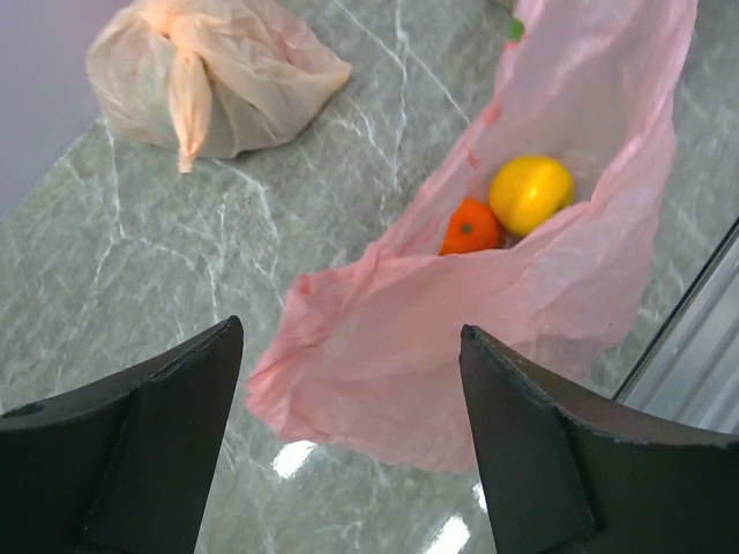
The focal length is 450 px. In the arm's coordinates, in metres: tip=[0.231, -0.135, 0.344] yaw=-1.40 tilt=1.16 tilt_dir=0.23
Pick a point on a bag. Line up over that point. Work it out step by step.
Bag: at (358, 374)
Spot straight below the gripper: (379, 359)
Gap right in the image ≈ -0.011 m
Gap up in the image ≈ -0.008 m
Image right, in the arm's axes = (cos(yaw), sin(yaw)) = (cos(-1.40), sin(-1.40)) = (0.170, -0.985)
Image up, in the arm's axes = (-sin(yaw), cos(yaw)) = (0.985, 0.170)
Move = gap right * image right + gap up * image up = -0.011 * (0.170, -0.985) + (-0.008) * (0.985, 0.170) = (-0.010, 0.009) m
Target = tip + move = (0.231, -0.135) + (-0.010, 0.009) = (0.221, -0.126) m
Distance to move = sqrt((-0.010)^2 + 0.009^2) = 0.013 m
Lined up before moving (within 0.02 m)? 0.013 < 0.02, so yes
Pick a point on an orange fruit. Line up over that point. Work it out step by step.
Orange fruit: at (473, 231)
Spot straight below the gripper: (379, 359)
Gap right in the image ≈ 0.069 m
Gap up in the image ≈ 0.139 m
Image right, in the arm's axes = (cos(yaw), sin(yaw)) = (cos(-1.40), sin(-1.40)) = (0.170, -0.985)
Image up, in the arm's axes = (-sin(yaw), cos(yaw)) = (0.985, 0.170)
Move = gap right * image right + gap up * image up = 0.069 * (0.170, -0.985) + 0.139 * (0.985, 0.170) = (0.149, -0.044) m
Target = tip + move = (0.231, -0.135) + (0.149, -0.044) = (0.380, -0.179) m
Distance to move = sqrt(0.149^2 + (-0.044)^2) = 0.155 m
Lined up before moving (within 0.02 m)? 0.155 >= 0.02, so no
